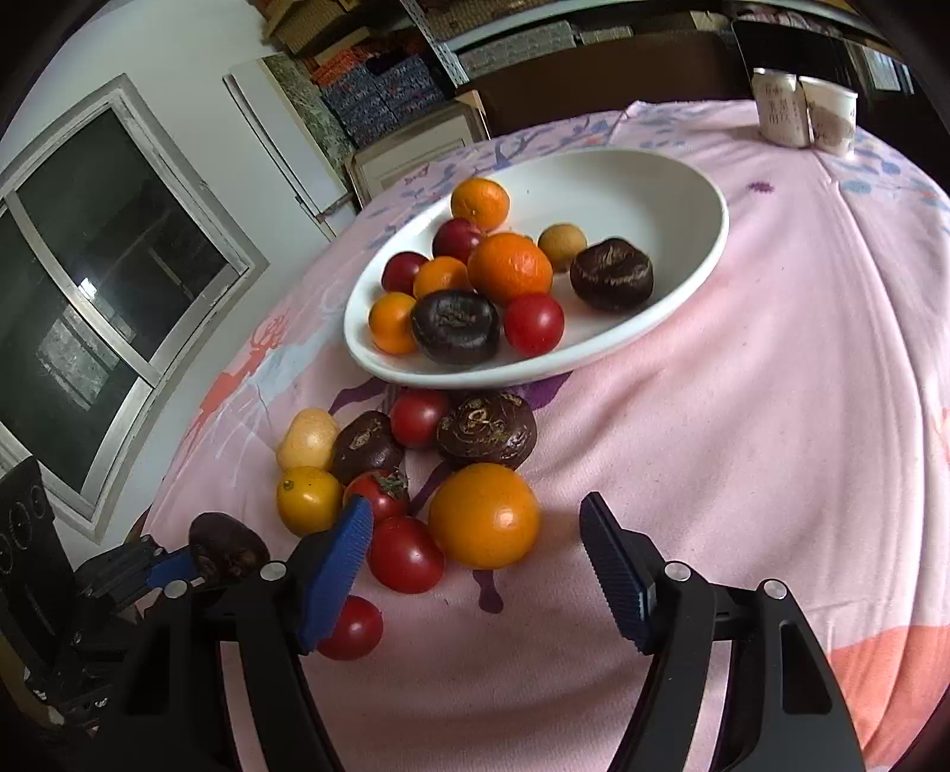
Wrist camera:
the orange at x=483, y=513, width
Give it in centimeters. Somewhere near 3.5 cm.
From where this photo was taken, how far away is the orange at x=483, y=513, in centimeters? Approximately 10.8 cm.
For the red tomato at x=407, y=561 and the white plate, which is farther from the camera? The white plate is farther.
